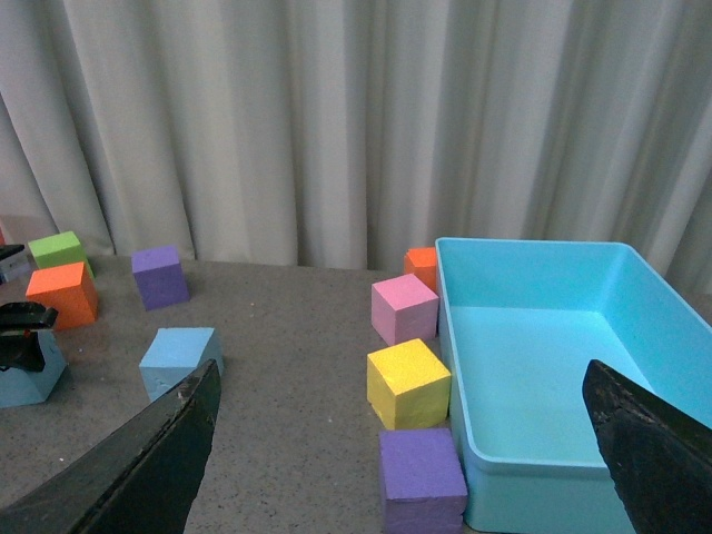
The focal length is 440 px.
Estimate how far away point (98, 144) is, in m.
0.641
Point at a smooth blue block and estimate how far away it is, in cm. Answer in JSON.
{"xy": [179, 350], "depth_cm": 43.4}
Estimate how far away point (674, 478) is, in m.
0.074
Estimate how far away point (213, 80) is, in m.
0.574
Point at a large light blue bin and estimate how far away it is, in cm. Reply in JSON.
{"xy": [532, 308], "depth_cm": 59.9}
